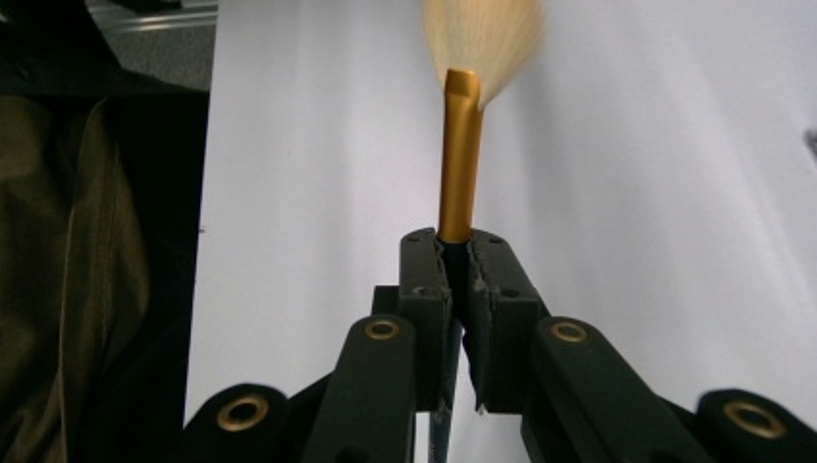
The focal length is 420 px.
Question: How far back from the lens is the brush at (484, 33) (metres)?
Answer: It's 0.083 metres away.

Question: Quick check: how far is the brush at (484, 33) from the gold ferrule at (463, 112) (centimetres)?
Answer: 1.6 centimetres or so.

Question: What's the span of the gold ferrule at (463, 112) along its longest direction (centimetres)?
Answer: Estimated 3.4 centimetres.

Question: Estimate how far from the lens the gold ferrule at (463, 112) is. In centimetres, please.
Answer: About 8.3 centimetres from the camera.

